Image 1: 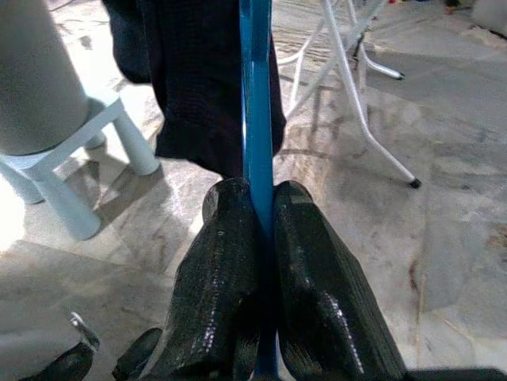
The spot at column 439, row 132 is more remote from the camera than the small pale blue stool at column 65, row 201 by 292 millimeters.
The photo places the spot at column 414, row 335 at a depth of 751 millimeters.
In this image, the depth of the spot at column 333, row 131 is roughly 1162 millimeters.
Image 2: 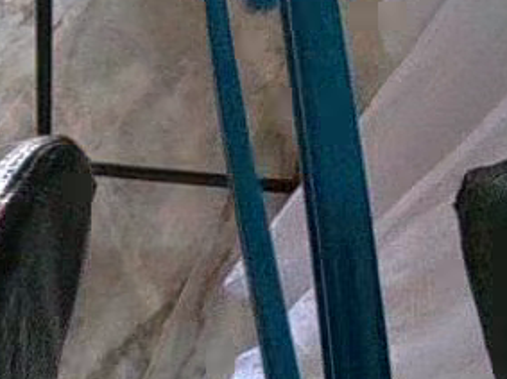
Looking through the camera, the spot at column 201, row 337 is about 860 millimeters away.
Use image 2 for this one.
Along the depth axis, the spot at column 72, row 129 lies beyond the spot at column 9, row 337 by 902 millimeters.
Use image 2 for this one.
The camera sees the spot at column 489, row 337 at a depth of 97 millimeters.
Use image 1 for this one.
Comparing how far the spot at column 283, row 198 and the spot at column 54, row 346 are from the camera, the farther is the spot at column 54, row 346.
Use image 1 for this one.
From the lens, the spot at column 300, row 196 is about 80 millimeters away.
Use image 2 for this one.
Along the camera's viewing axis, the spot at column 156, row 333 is 850 millimeters out.
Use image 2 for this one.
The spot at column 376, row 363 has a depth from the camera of 95 millimeters.
